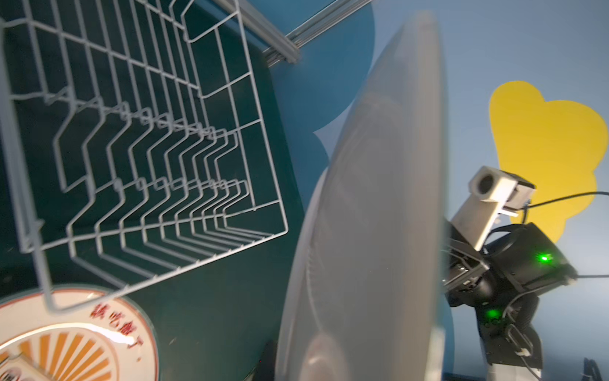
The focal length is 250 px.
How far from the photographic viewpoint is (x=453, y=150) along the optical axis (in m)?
0.651

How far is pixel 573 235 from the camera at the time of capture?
570 mm

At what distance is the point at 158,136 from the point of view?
37.2 cm

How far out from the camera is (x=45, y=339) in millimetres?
207

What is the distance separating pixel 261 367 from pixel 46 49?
1.300 ft

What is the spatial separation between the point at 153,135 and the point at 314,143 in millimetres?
509

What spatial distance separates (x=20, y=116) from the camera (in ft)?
0.796

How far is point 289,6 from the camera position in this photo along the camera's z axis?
66.3cm

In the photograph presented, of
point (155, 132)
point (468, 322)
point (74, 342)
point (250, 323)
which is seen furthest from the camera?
point (468, 322)

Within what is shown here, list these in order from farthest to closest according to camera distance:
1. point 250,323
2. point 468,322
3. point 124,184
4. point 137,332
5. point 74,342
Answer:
point 468,322
point 250,323
point 124,184
point 137,332
point 74,342

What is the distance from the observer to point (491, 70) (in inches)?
23.89

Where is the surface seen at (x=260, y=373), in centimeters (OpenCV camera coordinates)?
(-1.4, 5.6, 7.6)

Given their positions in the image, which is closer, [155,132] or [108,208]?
[108,208]

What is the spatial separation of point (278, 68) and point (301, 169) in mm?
312

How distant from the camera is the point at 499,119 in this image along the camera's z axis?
608 millimetres

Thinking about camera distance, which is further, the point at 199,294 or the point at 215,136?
the point at 215,136

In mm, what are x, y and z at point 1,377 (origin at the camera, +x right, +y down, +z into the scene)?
(-255, 145, 181)

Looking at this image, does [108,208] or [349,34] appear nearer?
[108,208]

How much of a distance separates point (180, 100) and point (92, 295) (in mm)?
299

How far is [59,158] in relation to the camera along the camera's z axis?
254 millimetres

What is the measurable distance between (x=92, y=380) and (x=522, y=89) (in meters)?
0.872

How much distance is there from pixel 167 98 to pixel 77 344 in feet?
1.076

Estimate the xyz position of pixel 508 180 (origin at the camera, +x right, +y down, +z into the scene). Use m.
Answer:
(0.233, -0.009, 0.298)
